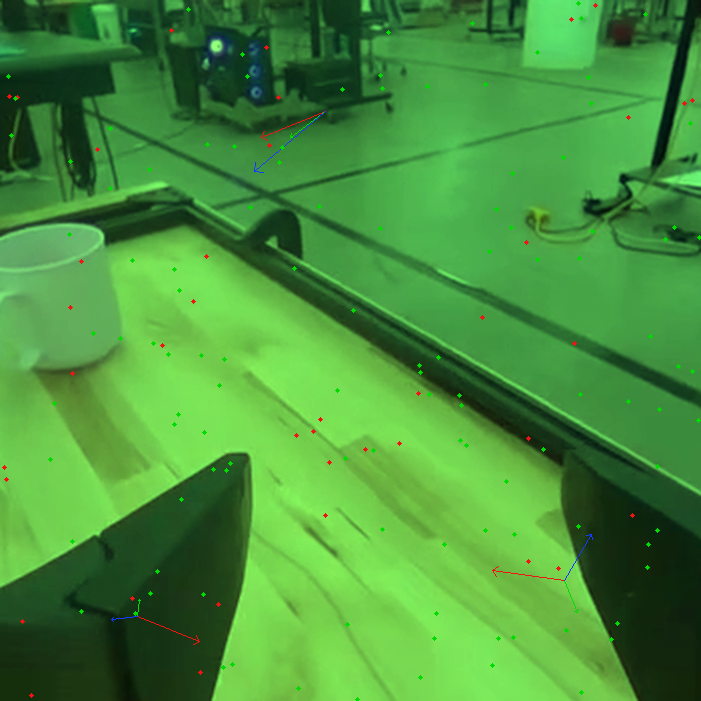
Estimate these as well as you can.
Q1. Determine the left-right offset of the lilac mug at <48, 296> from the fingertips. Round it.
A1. Left by 22 cm

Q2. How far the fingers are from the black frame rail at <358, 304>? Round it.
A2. ~44 cm

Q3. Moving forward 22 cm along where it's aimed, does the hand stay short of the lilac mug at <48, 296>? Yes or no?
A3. Yes

